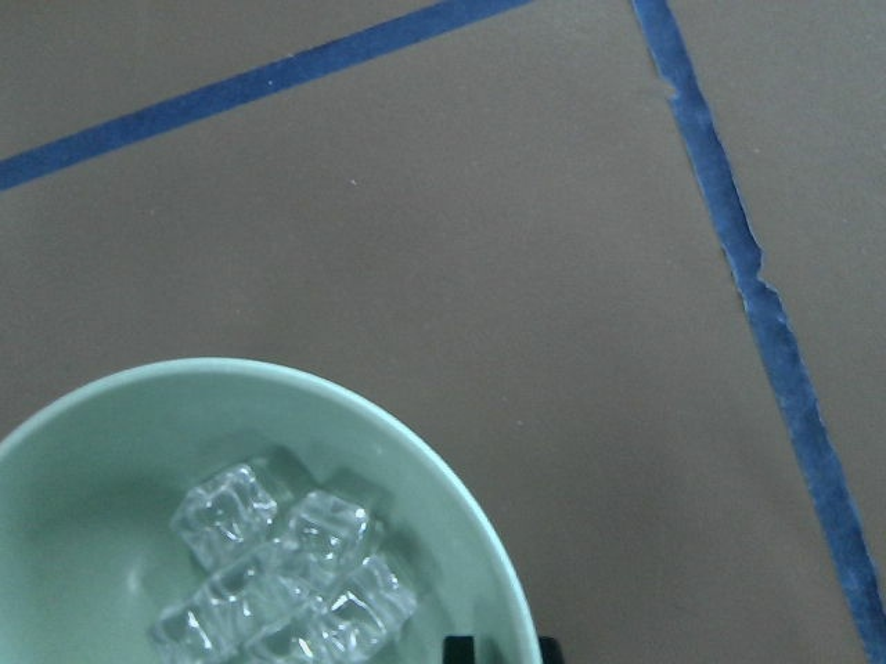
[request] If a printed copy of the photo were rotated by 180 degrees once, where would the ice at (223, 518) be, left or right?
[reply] Right
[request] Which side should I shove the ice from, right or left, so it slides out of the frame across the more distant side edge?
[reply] Left
